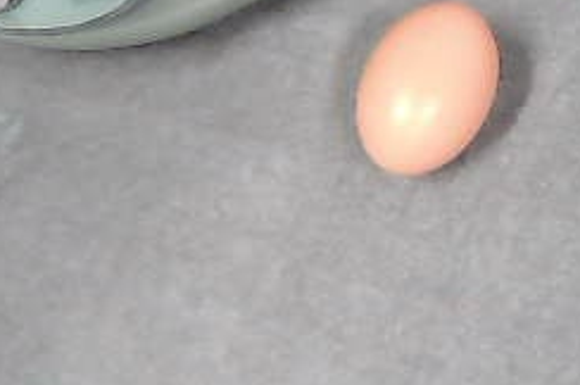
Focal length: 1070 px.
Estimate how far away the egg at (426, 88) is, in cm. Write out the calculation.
Real span ≈ 6.0 cm
Opposite edges: (386, 169), (468, 6)
Apparent span = √((468 − 386)² + (169 − 6)²) = 182 px
Depth = focal length × real span ÷ apparent span = 1070 × 6.0 ÷ 182 = 35.3 cm
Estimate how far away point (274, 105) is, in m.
0.393
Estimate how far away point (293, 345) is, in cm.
36.7
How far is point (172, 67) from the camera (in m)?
0.410
